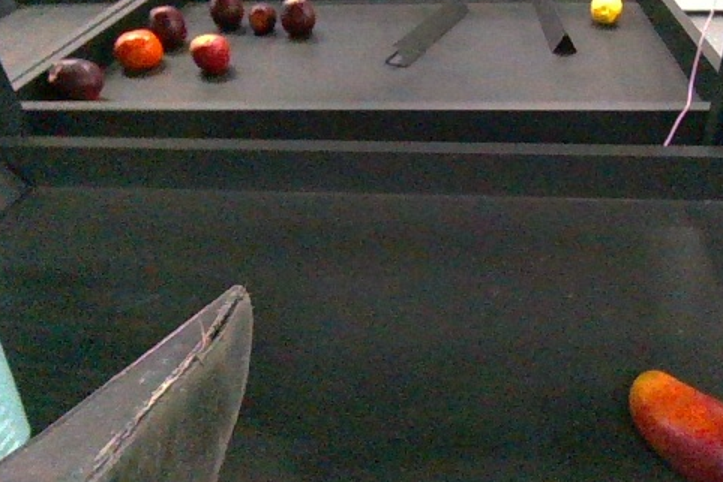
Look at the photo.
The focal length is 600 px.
**In a Cartesian frame with y pointing up over the image, would subtracting the y of the orange-red oval fruit at <698, 434> from the y of the apple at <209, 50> give a negative or positive number?
A. negative
B. positive**
B. positive

**The apple would linger in the frame longest under a pan in which direction, right or left?
A. left
B. right**
A. left

**Which direction, as seen by the camera, would carry the orange-red oval fruit at <698, 434> away from the apple rather than toward it: right or left?
A. left
B. right**
B. right

**If a function returns true when its first argument is farther from the camera, does `check(the orange-red oval fruit at <698, 434>, the apple)` return true?
A. yes
B. no**
B. no

**Sliding the camera sideways to centre the orange-red oval fruit at <698, 434>, which way should it move, right or left?
A. left
B. right**
B. right

